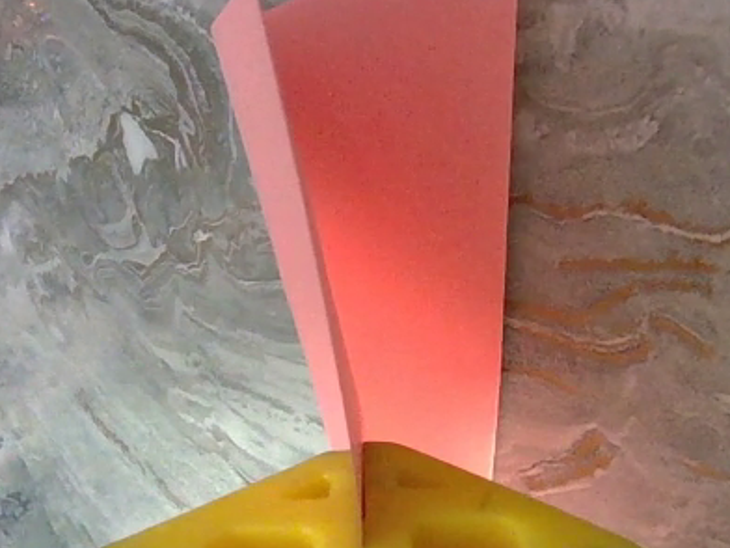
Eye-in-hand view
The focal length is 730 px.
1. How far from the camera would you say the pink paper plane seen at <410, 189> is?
The depth of the pink paper plane seen at <410, 189> is 11.6 cm.
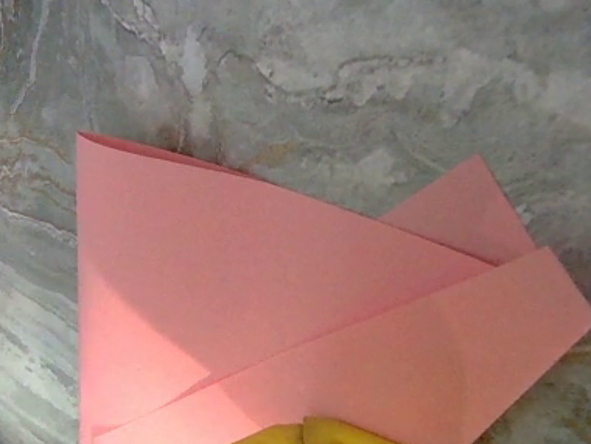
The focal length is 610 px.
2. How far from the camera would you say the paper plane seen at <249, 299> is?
The depth of the paper plane seen at <249, 299> is 9.4 cm.
